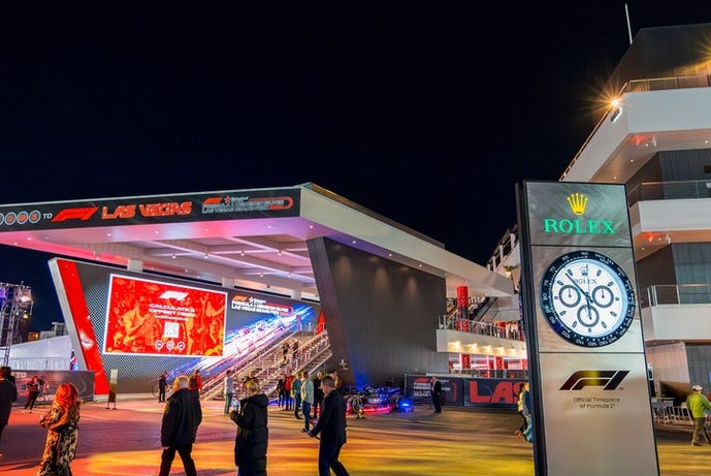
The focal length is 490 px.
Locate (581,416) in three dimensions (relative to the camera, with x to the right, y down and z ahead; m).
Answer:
(1.73, 1.38, 3.66)

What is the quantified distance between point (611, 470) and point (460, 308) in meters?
36.9

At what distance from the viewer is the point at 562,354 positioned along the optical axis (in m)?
3.81

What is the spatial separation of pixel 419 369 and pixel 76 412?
2581 cm

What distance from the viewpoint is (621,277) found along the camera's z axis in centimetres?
413

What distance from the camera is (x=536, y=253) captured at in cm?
408

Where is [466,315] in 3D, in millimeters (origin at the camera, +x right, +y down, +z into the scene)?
(9217, 6518, 40084)

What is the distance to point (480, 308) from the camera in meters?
51.0

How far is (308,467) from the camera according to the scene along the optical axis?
8623mm

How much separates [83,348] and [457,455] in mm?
22372

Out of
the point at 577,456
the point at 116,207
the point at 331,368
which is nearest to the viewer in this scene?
the point at 577,456

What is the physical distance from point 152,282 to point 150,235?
547 centimetres

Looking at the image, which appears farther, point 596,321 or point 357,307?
point 357,307

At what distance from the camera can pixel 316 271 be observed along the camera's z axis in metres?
24.8

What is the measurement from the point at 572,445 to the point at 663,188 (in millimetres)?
23985

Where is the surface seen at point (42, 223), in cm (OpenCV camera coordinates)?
(-1429, -60, 2217)

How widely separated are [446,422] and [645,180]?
58.9 ft

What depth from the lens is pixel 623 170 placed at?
2788cm

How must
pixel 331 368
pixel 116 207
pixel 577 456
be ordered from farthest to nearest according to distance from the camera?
pixel 331 368
pixel 116 207
pixel 577 456

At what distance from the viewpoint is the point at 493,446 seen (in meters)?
11.5

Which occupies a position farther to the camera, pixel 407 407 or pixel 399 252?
pixel 399 252

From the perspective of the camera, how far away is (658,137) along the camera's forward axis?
24.5 metres

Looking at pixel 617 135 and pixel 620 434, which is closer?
pixel 620 434
